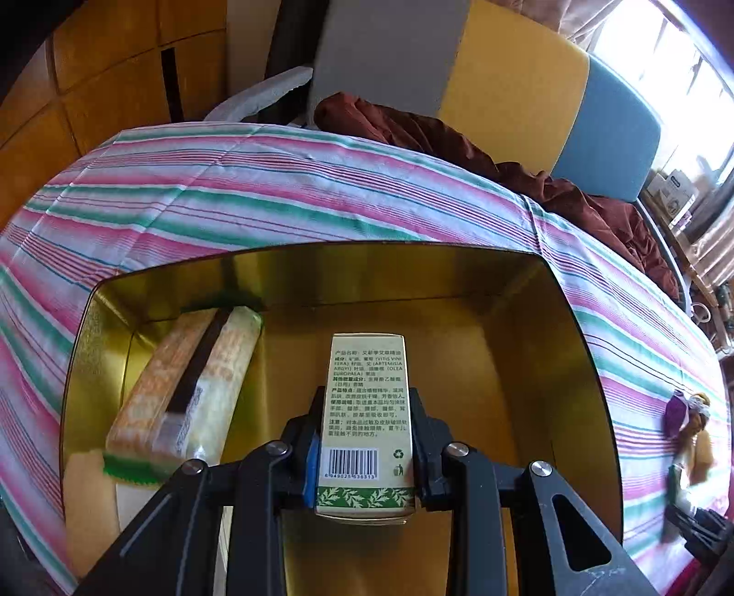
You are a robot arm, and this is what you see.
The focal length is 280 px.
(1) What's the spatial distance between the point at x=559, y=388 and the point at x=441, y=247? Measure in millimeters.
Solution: approximately 111 mm
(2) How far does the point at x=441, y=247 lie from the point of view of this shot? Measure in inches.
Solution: approximately 5.6 in
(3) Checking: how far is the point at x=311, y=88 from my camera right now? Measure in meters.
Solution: approximately 0.602 m
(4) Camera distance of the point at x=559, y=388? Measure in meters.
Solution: approximately 0.139 m
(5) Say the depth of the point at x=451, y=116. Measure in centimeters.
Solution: approximately 59.7 cm
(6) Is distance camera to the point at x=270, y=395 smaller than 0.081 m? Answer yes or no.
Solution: no
